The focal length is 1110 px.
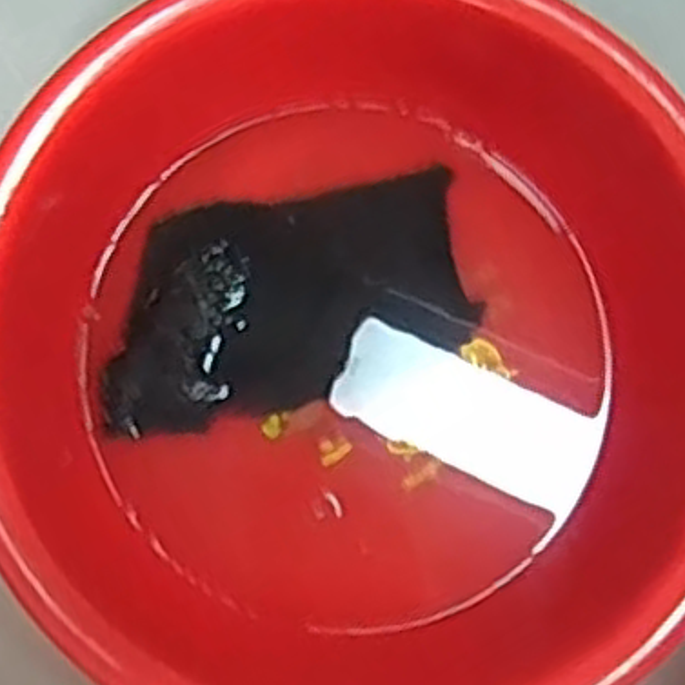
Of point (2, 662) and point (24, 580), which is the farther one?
point (2, 662)

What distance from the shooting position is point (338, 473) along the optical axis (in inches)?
24.66

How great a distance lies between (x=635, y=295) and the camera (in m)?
0.59

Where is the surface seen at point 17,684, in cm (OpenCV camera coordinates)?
(-18.3, 19.1, 63.5)

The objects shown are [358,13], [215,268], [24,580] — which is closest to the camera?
[24,580]

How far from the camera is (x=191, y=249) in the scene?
0.62 m

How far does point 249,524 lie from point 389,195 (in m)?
0.20

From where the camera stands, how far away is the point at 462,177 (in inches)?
25.59

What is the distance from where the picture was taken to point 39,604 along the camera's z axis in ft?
1.63

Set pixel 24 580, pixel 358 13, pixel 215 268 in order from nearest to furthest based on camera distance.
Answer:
pixel 24 580
pixel 358 13
pixel 215 268

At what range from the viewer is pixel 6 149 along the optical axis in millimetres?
528

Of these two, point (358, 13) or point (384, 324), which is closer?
point (358, 13)

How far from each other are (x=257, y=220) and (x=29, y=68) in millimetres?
176

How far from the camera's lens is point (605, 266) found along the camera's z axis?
604 mm

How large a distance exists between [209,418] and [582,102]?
10.31 inches

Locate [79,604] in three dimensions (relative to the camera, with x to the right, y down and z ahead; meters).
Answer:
(-0.117, 0.116, 0.500)

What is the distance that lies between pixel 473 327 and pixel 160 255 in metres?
0.18

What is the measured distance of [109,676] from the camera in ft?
1.62

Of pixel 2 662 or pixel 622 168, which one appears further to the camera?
pixel 2 662

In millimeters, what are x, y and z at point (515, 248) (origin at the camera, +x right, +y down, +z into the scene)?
(100, -55, 648)

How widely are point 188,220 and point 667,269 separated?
264 mm

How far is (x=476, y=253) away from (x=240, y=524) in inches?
8.08

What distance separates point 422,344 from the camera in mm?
645
